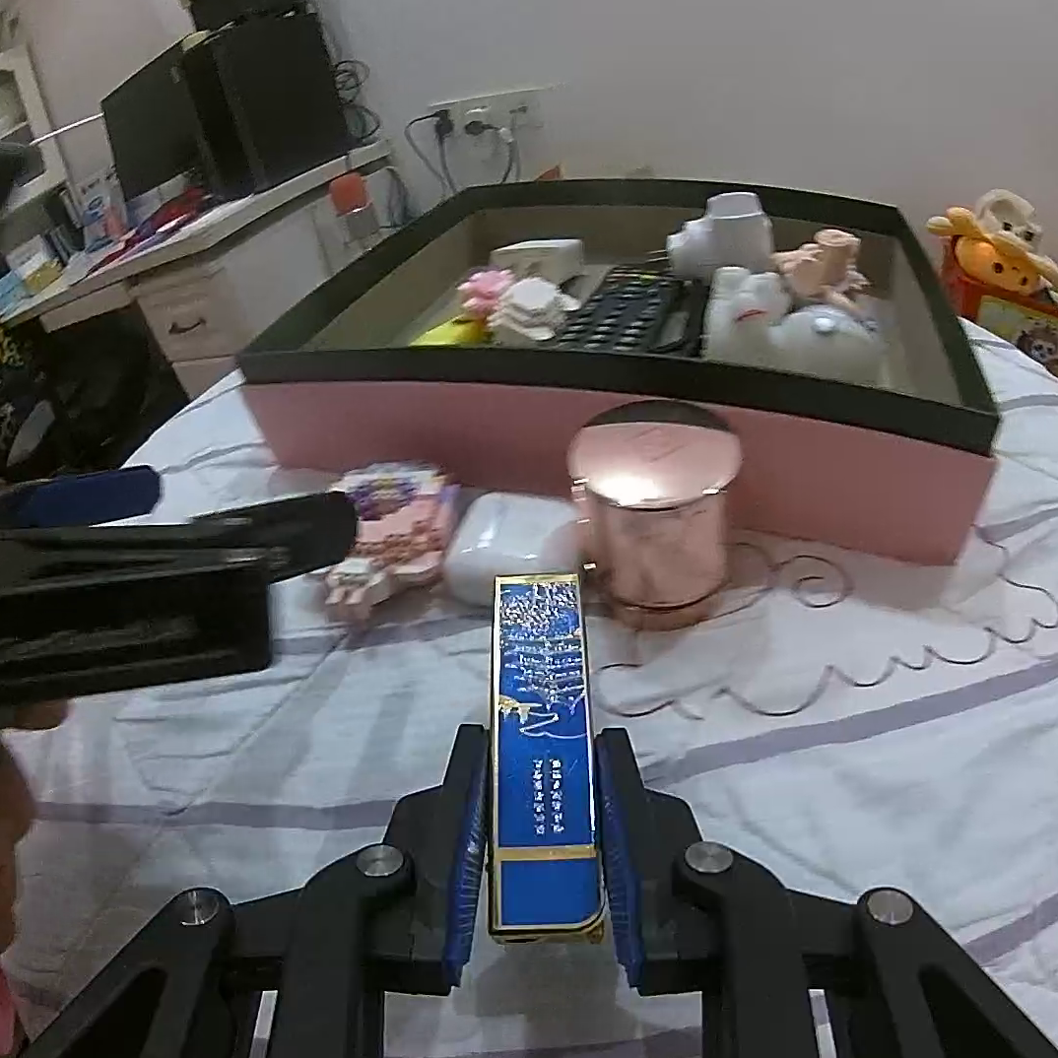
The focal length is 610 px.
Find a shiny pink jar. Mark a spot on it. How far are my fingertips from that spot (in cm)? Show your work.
Where the fingertips would meet: pixel (543, 763), depth ≈ 12.9 cm
Shiny pink jar: pixel (650, 468), depth ≈ 15.1 cm
Forward = object depth - fingertip depth = 15.1 - 12.9 = 2.2 cm
Right of the fingertips ≈ 2.7 cm
Down from the fingertips ≈ -6.9 cm
Total distance = sqrt(forward^2 + right^2 + down^2) = sqrt(2.2^2 + 2.7^2 + (-6.9)^2) = 7.7 cm
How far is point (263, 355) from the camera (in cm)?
21.3
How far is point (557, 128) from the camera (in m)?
0.920
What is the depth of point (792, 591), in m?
0.175
